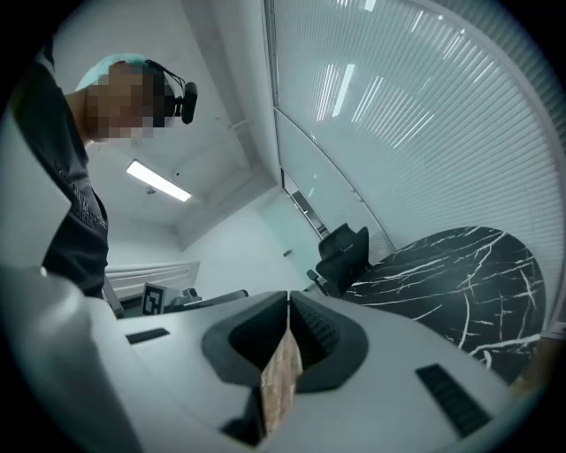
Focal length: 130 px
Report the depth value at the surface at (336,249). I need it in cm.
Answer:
92.9 centimeters
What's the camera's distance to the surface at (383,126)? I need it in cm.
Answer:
48.1 centimeters
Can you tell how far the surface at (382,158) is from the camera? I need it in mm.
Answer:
608 millimeters
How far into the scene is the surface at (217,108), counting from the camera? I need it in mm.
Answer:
1644 millimeters
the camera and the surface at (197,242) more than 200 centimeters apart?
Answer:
Yes
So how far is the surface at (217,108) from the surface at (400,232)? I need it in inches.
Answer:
113.6 inches
